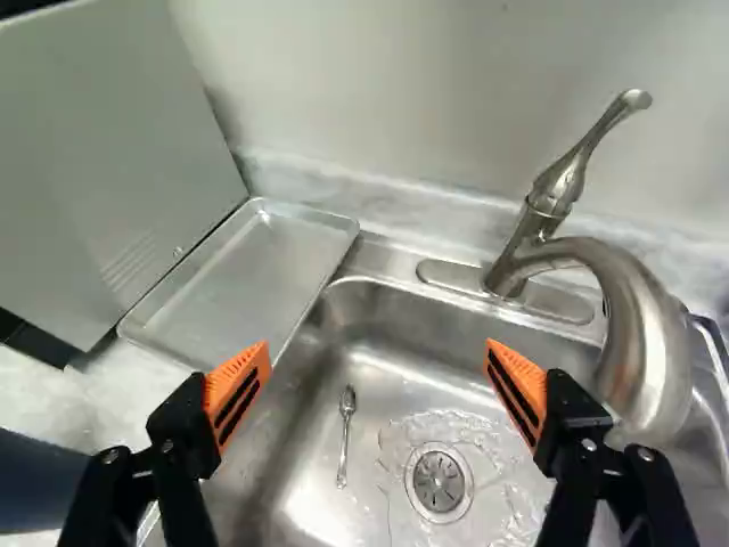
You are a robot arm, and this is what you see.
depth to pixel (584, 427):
10.5 centimeters
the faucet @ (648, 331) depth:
15.6 centimeters
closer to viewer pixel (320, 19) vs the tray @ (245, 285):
Pixel (320, 19)
